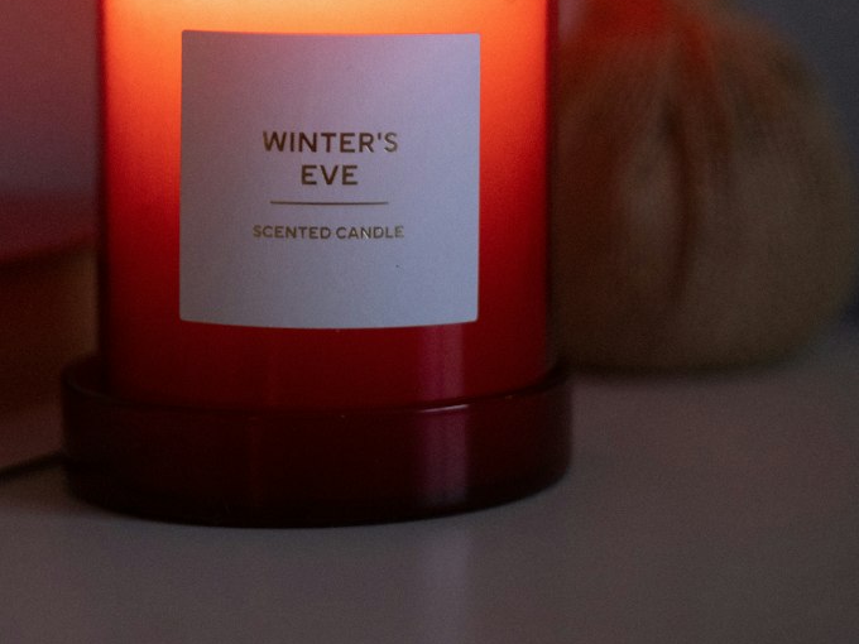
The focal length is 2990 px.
[INFO] the white candle label camera distance (meters): 0.480
[INFO] distance from the spot at pixel column 123, row 431 to the white candle label at column 327, row 178 (meters): 0.053
[INFO] depth reading for the lit candle (meters): 0.479
[INFO] depth reading for the spot at pixel column 138, row 315 (meters): 0.492
[INFO] est. distance the lit candle at column 324, row 192 to the spot at pixel column 341, row 240 (meters): 0.008
[INFO] estimated depth of the spot at pixel column 341, row 240 (meters): 0.479
